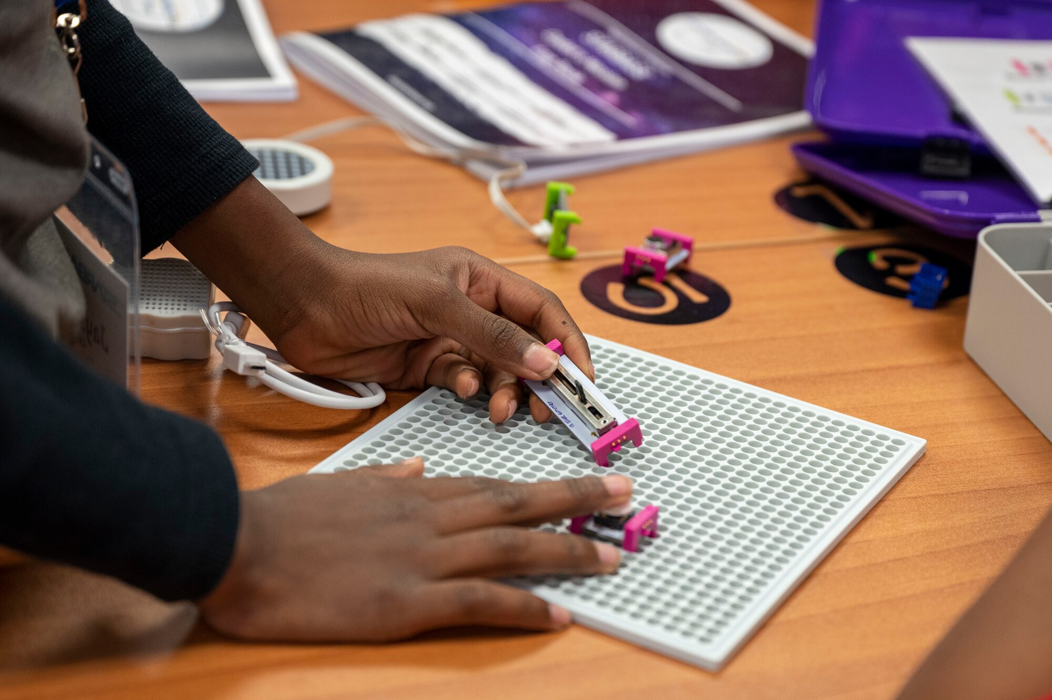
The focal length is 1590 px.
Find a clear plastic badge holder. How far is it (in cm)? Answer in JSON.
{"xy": [105, 267], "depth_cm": 62.0}
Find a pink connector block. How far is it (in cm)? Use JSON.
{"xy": [630, 530], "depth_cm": 60.2}
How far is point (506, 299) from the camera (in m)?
0.73
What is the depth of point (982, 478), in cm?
68.6
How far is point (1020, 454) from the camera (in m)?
0.71
